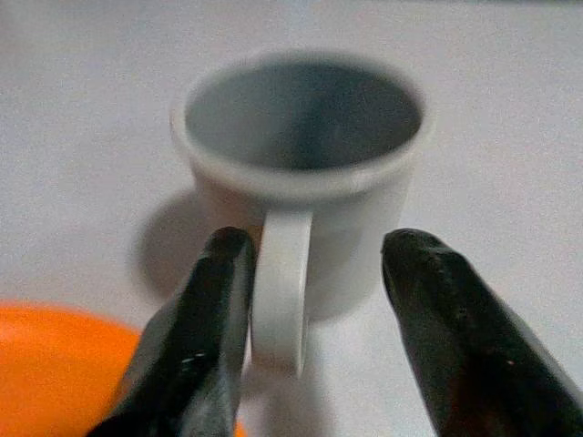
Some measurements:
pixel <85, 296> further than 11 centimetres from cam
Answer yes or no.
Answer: Yes.
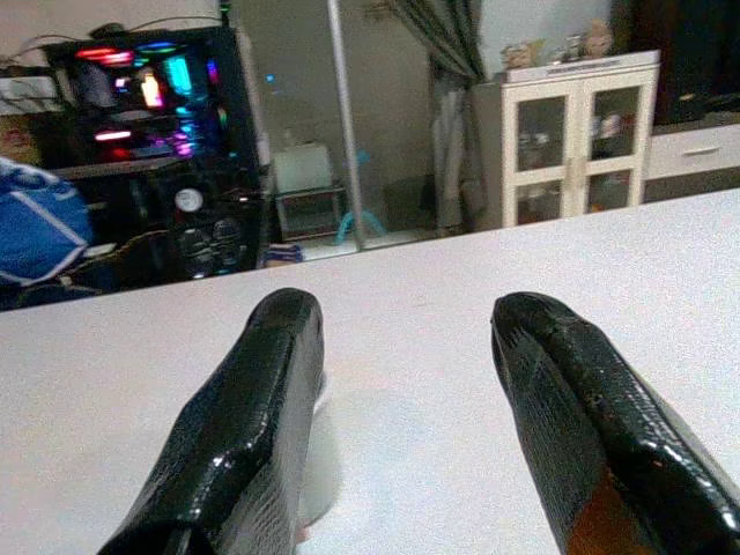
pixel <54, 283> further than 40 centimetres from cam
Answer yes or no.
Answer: Yes.
